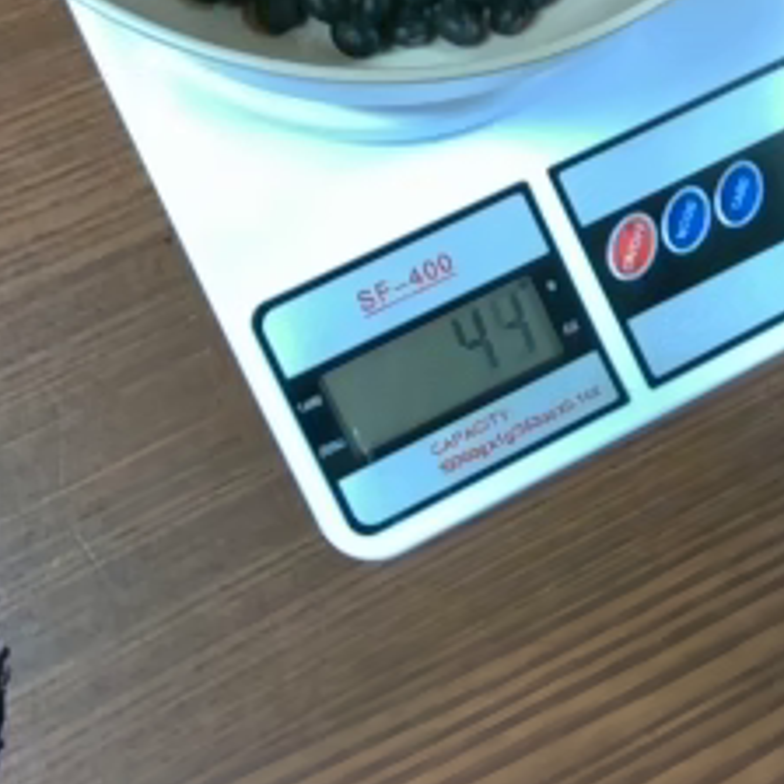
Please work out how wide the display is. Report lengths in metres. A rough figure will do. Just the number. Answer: 0.02
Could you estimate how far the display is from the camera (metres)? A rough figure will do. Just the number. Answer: 0.25
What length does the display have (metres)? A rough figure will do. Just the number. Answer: 0.05
